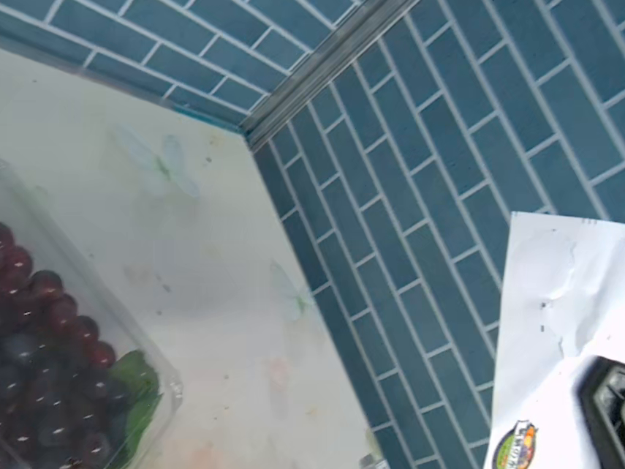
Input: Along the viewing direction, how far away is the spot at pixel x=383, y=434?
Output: 27.6 inches
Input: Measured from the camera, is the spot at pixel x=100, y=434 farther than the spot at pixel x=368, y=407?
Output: no
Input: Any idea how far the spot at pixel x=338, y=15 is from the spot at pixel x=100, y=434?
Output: 23.8 inches
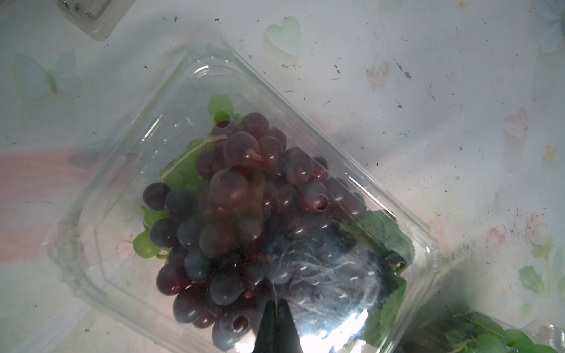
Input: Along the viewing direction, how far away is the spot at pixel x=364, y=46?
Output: 8.4 inches
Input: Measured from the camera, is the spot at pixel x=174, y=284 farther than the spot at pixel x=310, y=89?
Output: no
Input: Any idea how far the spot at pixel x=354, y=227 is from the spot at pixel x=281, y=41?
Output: 6.7 inches
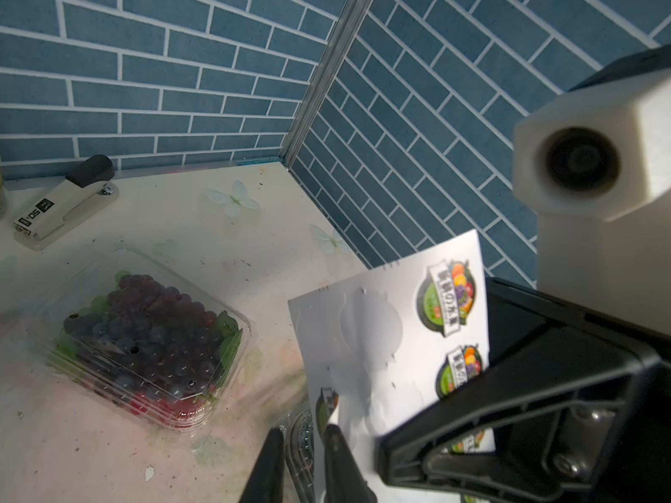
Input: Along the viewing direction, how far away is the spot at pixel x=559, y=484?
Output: 4.1 inches
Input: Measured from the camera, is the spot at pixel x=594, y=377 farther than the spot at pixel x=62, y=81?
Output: no
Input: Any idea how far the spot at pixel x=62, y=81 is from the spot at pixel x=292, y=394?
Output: 19.7 inches
